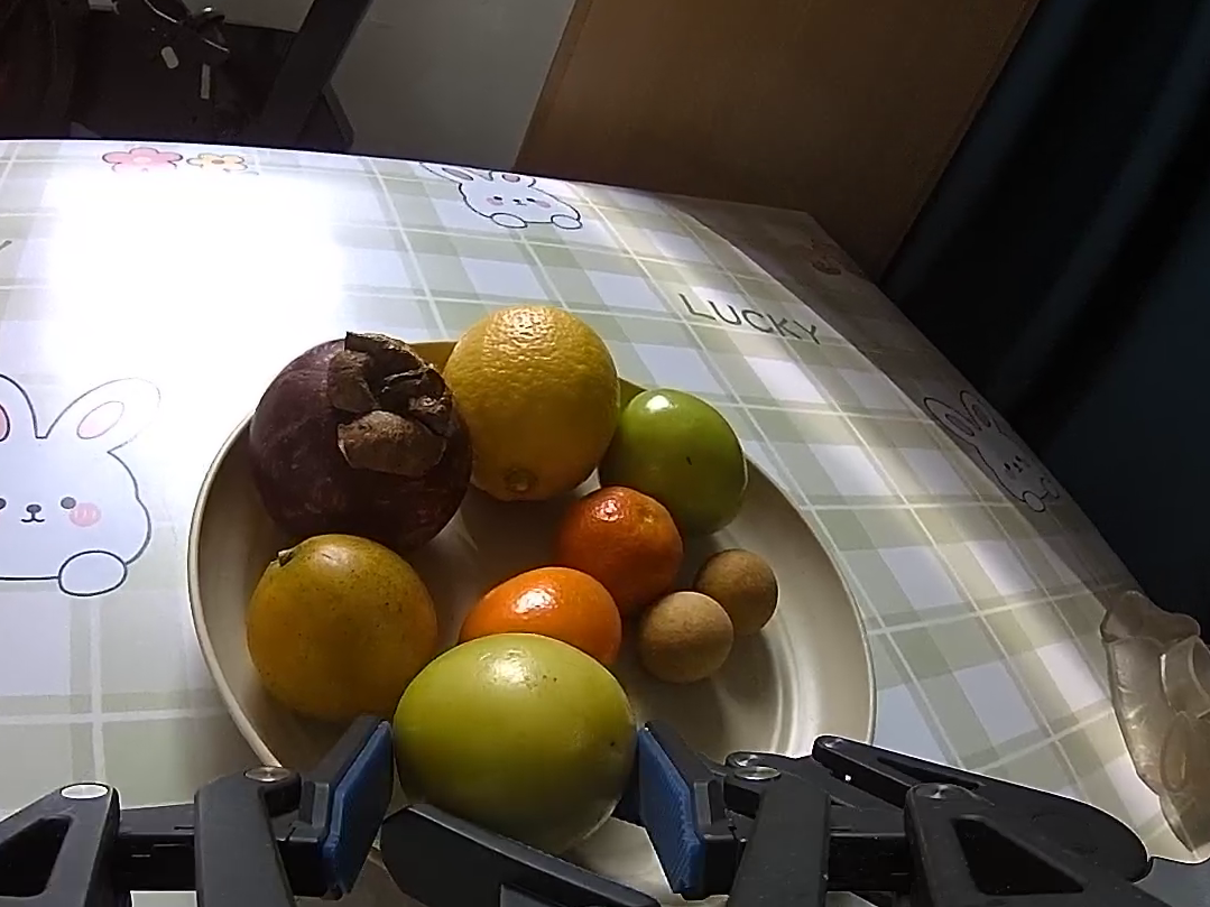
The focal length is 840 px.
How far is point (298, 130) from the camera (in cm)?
92.9
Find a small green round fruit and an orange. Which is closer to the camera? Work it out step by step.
Small green round fruit: at (516, 730), depth ≈ 14.2 cm
Orange: at (560, 603), depth ≈ 19.8 cm
Comparison: 14.2 < 19.8
Answer: small green round fruit
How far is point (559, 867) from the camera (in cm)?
12.8
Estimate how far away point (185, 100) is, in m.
0.868
